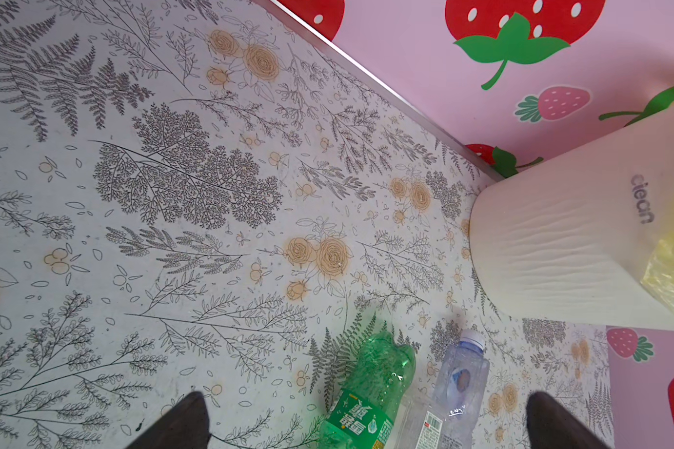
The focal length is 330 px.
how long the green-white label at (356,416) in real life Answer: 2.2 in.
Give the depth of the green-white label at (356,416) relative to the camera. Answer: 11.8 in.
